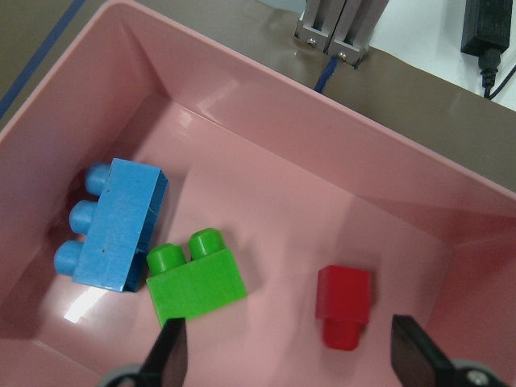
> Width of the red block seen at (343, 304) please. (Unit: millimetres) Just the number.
40
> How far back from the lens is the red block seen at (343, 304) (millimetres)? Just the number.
278
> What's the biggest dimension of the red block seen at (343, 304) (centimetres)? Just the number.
6.0
